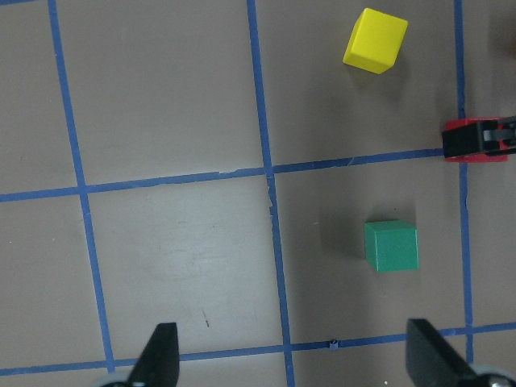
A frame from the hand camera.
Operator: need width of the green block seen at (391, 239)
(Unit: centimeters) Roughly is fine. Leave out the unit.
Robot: 6
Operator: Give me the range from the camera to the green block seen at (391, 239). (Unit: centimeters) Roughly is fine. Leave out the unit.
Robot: 42
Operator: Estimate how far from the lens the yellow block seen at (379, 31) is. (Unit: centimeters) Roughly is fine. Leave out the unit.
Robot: 40
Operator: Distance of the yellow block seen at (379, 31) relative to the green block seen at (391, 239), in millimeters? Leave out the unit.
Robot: 227
